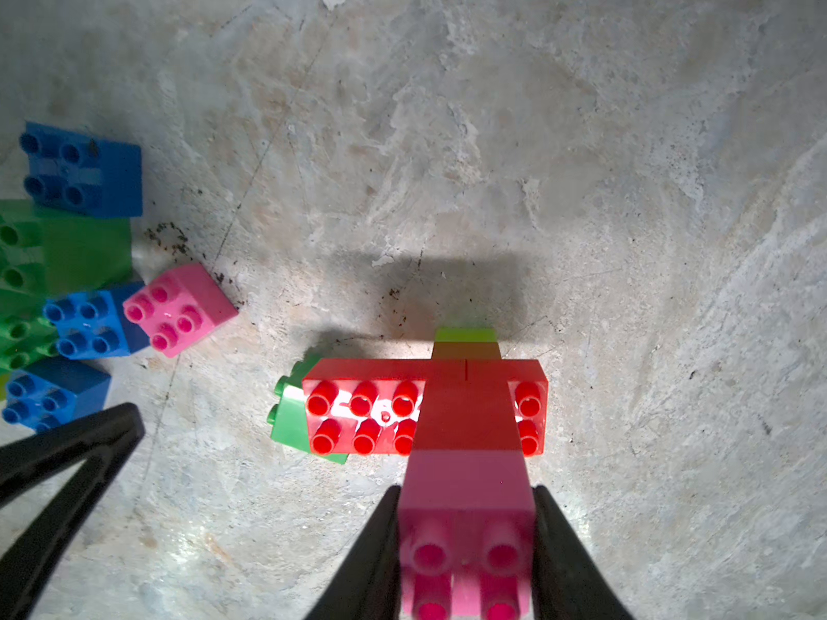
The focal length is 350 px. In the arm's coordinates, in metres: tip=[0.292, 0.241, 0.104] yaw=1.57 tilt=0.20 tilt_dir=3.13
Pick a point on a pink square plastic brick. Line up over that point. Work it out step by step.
Pink square plastic brick: pixel (463, 536)
Spot straight below the gripper: (461, 505)
Offset right in the image ≈ 0.000 m
Offset up in the image ≈ 0.006 m (measured parallel to the ground, though from here the point appears below the landing spot)
Image right, in the arm's axes = (cos(yaw), sin(yaw)) = (cos(1.57), sin(1.57)) = (0.001, 1.000)
Image up, in the arm's axes = (-sin(yaw), cos(yaw)) = (-1.000, 0.001)
Move = offset right × image right + offset up × image up = 0.000 × (0.001, 1.000) + 0.006 × (-1.000, 0.001) = (-0.006, 0.000) m
New position = tip + move = (0.292, 0.241) + (-0.006, 0.000) = (0.286, 0.241) m
Length of the move = √((-0.006)² + 0.000²) = 0.006 m
Already lined up (within 0.02 m)? 0.006 < 0.02, so yes
